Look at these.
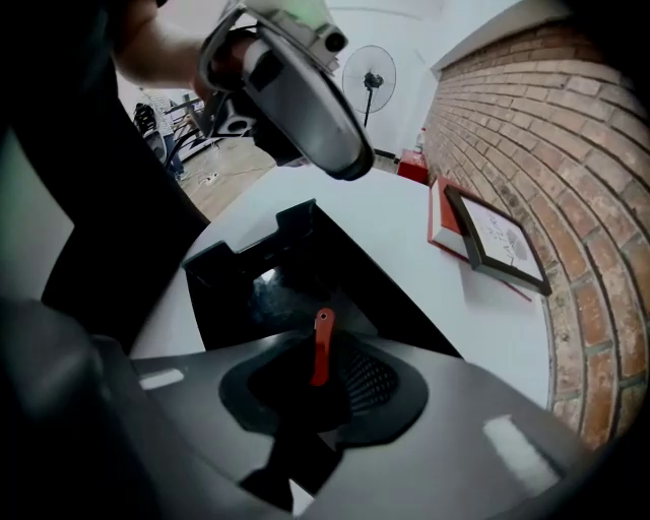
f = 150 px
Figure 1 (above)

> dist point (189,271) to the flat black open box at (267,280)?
7.3 centimeters.
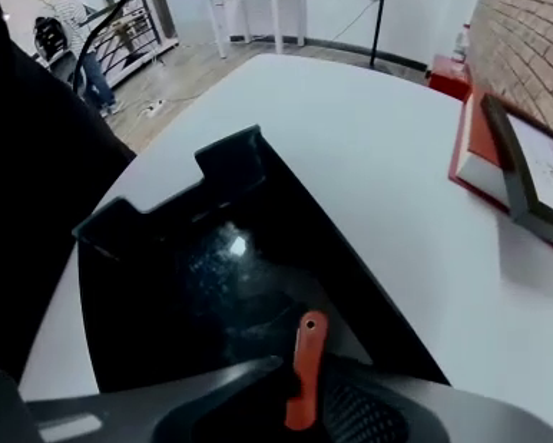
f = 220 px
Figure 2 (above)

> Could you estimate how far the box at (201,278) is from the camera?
14.4 centimeters.
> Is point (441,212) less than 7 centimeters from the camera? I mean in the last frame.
No.
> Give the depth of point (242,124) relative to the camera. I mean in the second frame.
21.8 centimeters.
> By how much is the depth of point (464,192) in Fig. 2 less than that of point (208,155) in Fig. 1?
160.6 centimeters.
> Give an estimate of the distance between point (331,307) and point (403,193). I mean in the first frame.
23.7 centimeters.
